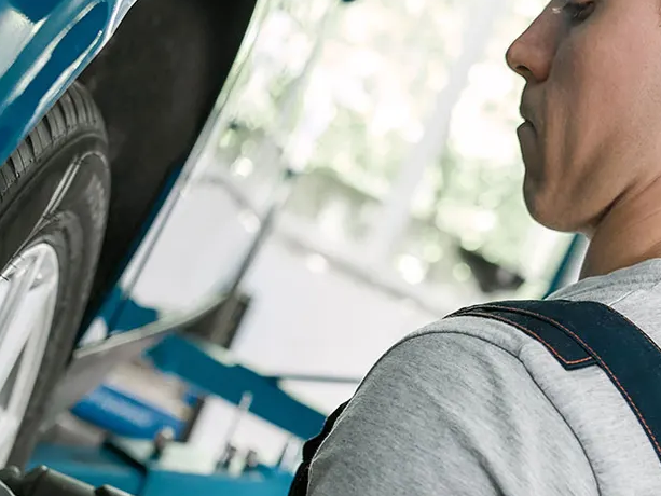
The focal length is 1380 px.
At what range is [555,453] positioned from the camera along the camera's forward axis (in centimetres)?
75

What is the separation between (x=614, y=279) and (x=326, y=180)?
7875 millimetres

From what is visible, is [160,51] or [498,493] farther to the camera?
[160,51]

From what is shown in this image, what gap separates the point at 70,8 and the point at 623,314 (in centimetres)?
38

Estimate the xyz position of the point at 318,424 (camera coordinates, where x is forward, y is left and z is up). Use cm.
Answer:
(300, 3, -39)

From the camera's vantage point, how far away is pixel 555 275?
11.5ft

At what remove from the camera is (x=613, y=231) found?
1.02 metres

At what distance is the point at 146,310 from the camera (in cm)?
189

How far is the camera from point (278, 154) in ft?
8.28

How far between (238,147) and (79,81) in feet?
2.38

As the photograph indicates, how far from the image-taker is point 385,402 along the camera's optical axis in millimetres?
788

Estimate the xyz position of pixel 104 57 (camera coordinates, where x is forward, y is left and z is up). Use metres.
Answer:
(1.31, 0.21, 0.18)

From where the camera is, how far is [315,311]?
8467mm

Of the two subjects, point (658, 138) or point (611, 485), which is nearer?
point (611, 485)

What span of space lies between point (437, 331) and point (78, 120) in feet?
1.40

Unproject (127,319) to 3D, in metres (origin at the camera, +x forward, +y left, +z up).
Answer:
(1.80, 0.26, -0.09)

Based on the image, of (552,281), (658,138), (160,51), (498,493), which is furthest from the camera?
(552,281)

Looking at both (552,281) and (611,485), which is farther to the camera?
(552,281)

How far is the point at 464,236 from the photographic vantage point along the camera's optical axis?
8.88 m

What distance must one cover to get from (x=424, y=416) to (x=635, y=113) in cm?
32

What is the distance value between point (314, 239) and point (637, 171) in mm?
7582

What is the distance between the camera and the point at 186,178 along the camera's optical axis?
1.58 m

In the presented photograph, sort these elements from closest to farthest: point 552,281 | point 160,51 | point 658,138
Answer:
point 658,138
point 160,51
point 552,281
